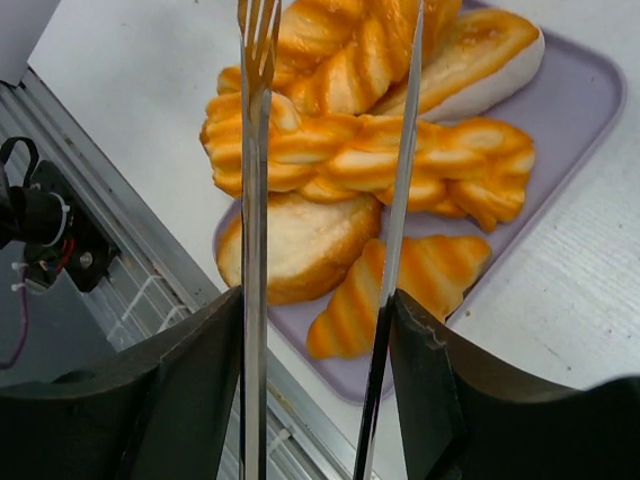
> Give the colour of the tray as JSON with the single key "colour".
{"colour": "light purple"}
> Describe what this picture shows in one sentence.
A gripper holding a fork and another long metal utensil is poised above a tray of golden-brown bread pieces on a white surface.
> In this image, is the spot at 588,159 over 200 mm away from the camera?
Yes.
